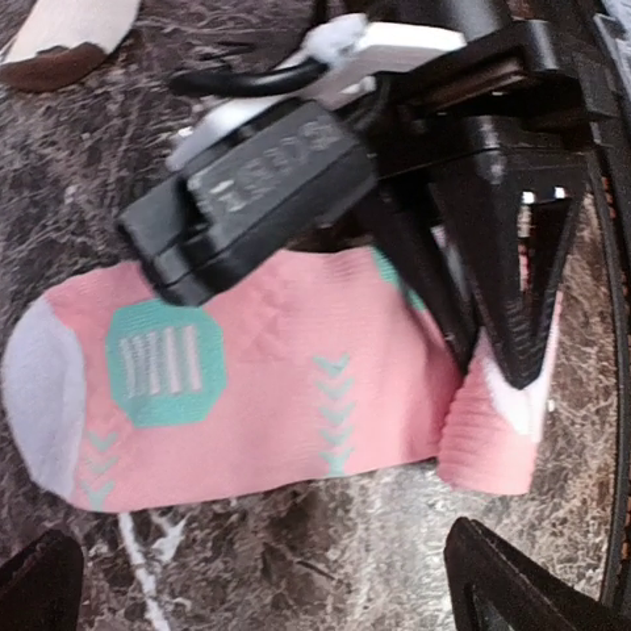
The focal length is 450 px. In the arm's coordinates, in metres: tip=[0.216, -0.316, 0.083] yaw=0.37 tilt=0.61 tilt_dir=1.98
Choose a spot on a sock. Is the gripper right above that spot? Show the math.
Sock: pixel (308, 373)
Where the gripper would land: (270, 495)
Offset right in the picture ≈ 0.015 m
Offset up in the picture ≈ 0.046 m
Picture right, in the arm's axes = (cos(yaw), sin(yaw)) = (cos(0.37), sin(0.37)) = (0.932, 0.362)
Picture up, in the arm's axes = (-sin(yaw), cos(yaw)) = (-0.362, 0.932)
Move = offset right × picture right + offset up × picture up = 0.015 × (0.932, 0.362) + 0.046 × (-0.362, 0.932) = (-0.003, 0.048) m
Target = tip + move = (0.216, -0.316) + (-0.003, 0.048) = (0.213, -0.268) m
Length of the move = √((-0.003)² + 0.048²) = 0.048 m
Lined up (within 0.02 m)? 0.048 ≥ 0.02, so no
